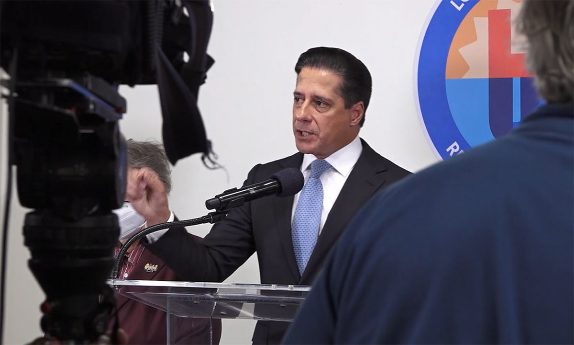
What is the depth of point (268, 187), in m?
3.137
